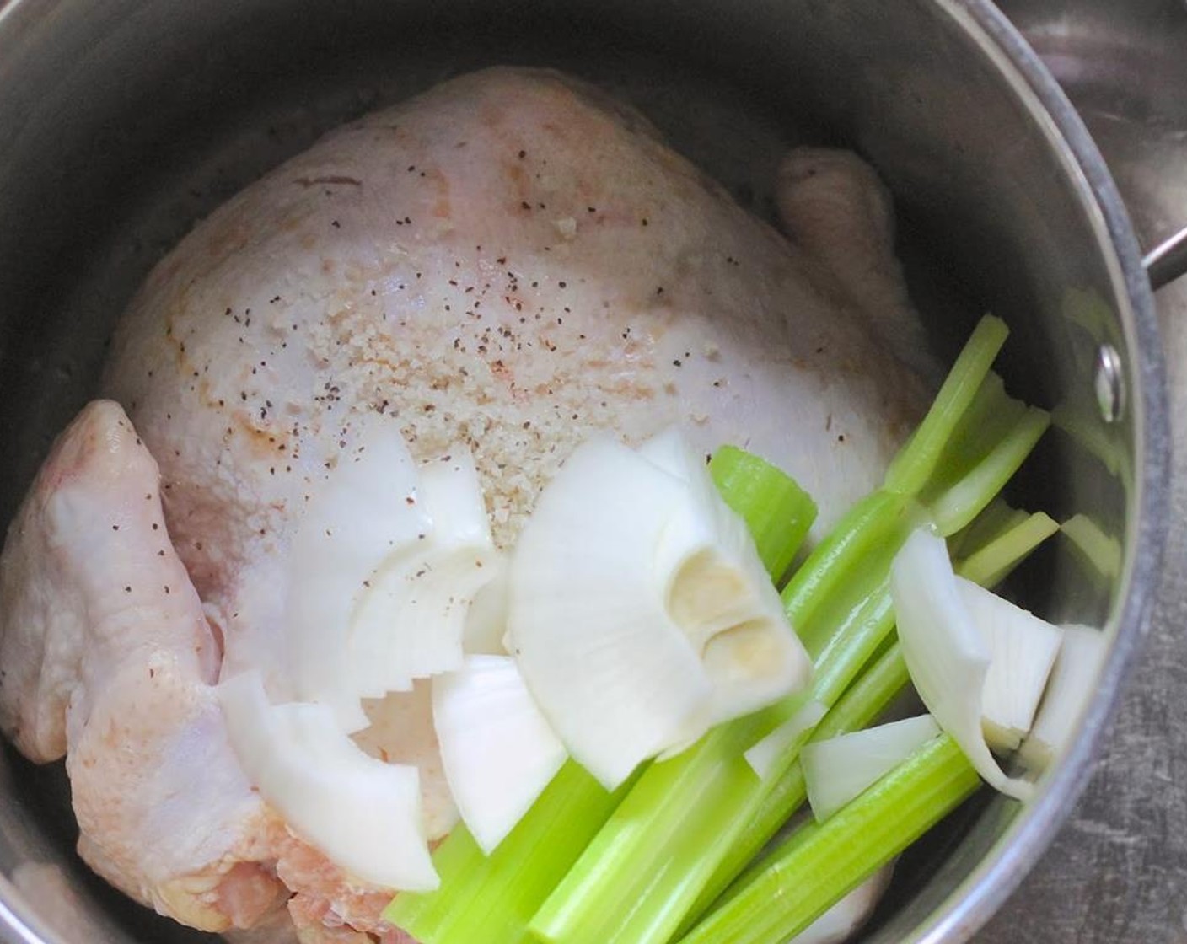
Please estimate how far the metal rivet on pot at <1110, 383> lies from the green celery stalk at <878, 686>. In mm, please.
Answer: Roughly 78 mm in a straight line.
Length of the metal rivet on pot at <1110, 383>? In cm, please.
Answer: Roughly 1.5 cm at its longest.
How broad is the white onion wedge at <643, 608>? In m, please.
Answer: 0.061 m
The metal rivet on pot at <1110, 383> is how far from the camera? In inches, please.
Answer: Around 14.4 in.
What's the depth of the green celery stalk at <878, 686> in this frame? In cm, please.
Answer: 39.4 cm or so.
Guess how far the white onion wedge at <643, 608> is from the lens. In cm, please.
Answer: It's roughly 36.4 cm from the lens.
